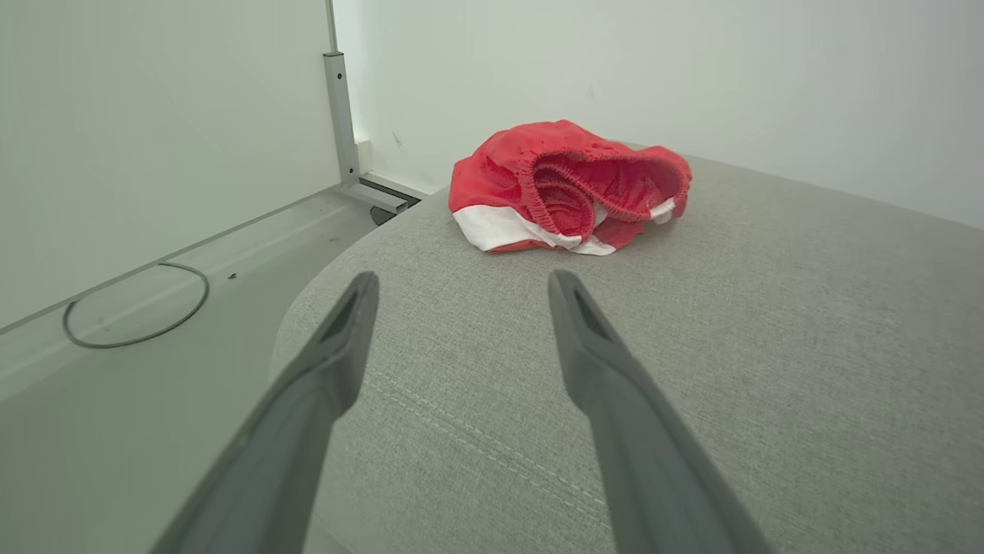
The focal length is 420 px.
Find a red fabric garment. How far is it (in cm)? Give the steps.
Pixel: (552, 187)
Edge pixels: (451, 184), (688, 190)
Size in the image = √((688 − 451)² + (190 − 184)²) = 237 px
Actual size ≈ 18.0 cm
Distance from the camera = focal length × actual size ÷ size in the image = 420 × 18.0 ÷ 237 = 31.9 cm
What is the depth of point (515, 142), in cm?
31.3
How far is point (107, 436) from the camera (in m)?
0.556
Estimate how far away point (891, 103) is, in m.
0.525
